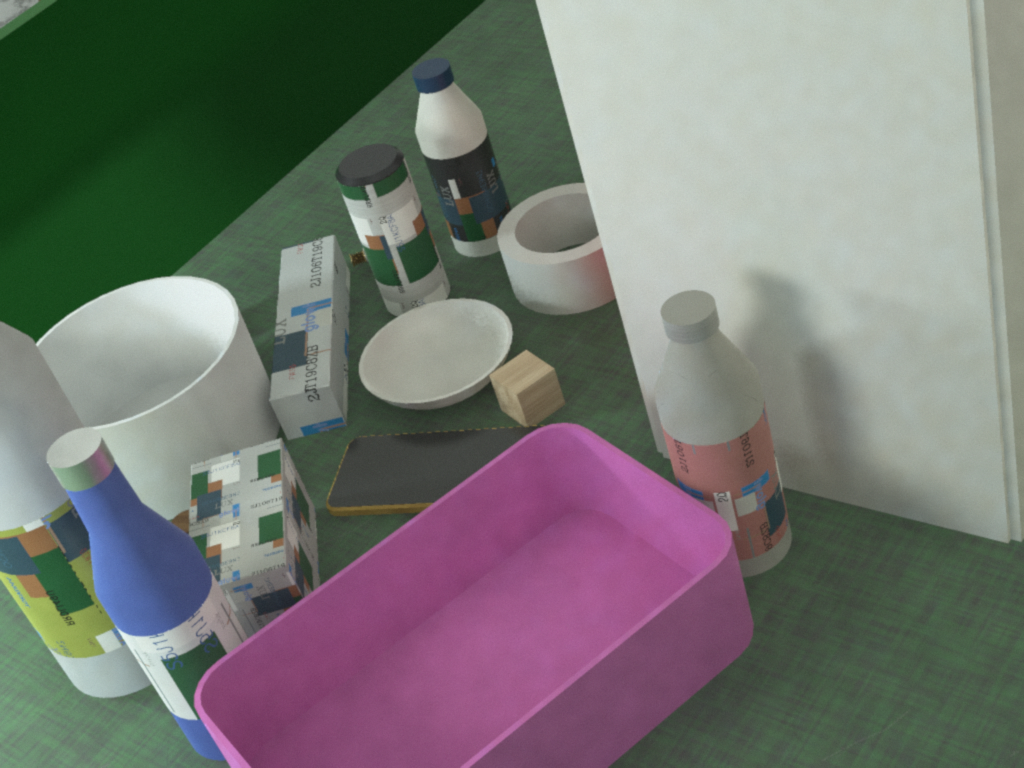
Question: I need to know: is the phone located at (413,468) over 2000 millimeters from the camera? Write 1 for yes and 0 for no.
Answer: 0

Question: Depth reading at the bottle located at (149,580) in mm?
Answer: Approx. 830 millimeters

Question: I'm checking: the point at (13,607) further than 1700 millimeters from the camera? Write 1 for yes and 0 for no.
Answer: 0

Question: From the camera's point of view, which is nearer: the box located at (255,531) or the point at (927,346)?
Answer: The point at (927,346)

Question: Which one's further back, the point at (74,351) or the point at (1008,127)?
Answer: The point at (74,351)

